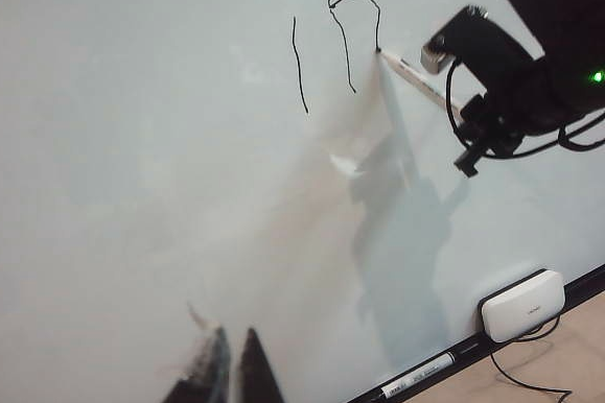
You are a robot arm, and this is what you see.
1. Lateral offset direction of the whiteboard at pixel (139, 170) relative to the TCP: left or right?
left
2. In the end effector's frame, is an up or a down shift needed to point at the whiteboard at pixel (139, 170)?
down
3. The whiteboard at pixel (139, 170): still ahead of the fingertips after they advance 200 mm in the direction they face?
yes
